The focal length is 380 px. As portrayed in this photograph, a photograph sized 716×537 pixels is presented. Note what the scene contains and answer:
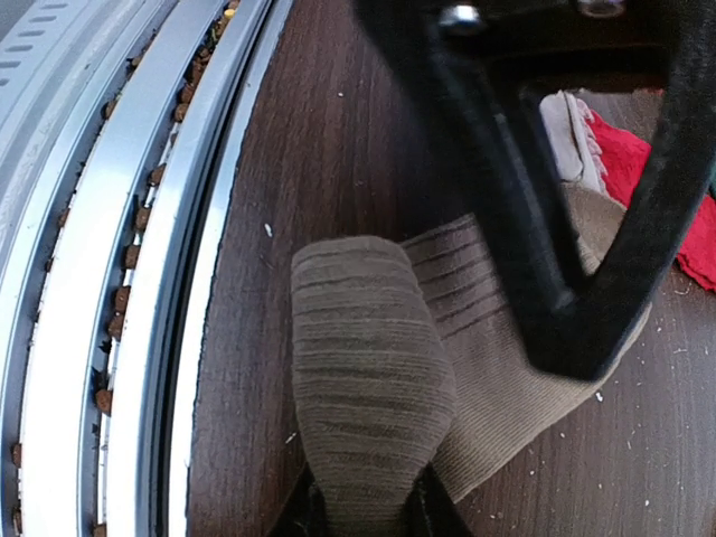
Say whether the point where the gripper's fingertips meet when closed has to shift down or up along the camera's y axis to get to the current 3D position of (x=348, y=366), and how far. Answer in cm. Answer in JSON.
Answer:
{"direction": "up", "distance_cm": 3.3}

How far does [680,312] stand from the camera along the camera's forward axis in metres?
0.174

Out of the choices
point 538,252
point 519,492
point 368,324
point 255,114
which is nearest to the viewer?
point 538,252

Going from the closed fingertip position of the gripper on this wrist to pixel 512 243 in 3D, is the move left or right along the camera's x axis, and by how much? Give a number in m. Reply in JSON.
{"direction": "right", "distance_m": 0.026}

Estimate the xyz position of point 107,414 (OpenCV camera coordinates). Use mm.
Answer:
(-74, 43, 87)

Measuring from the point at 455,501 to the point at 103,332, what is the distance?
105mm

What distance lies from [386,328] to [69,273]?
97 mm

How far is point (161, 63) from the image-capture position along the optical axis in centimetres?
12.8

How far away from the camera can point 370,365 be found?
0.264 feet

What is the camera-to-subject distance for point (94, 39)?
120 mm

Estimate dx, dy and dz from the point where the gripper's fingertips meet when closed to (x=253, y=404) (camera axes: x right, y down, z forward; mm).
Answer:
(-32, -16, 7)

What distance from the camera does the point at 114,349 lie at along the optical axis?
3.72 inches

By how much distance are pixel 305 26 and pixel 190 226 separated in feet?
0.384

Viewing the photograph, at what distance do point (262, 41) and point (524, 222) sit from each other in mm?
145

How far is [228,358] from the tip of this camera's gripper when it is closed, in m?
0.050

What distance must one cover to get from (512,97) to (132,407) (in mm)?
123

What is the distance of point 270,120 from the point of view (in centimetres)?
13.3

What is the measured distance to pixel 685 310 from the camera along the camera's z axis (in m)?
0.176

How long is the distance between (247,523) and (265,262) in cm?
7.8

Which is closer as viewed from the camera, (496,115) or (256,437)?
(496,115)

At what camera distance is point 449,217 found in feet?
0.460

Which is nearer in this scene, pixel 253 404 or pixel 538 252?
pixel 538 252

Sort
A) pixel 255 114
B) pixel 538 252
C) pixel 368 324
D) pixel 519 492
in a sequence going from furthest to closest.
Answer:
1. pixel 255 114
2. pixel 519 492
3. pixel 368 324
4. pixel 538 252

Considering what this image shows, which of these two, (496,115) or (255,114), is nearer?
(496,115)

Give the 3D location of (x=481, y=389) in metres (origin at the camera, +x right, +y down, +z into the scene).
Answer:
(0.038, 0.039, 0.113)

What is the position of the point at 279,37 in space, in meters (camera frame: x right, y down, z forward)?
(-0.039, -0.106, 0.151)

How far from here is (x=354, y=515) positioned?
2.77 inches
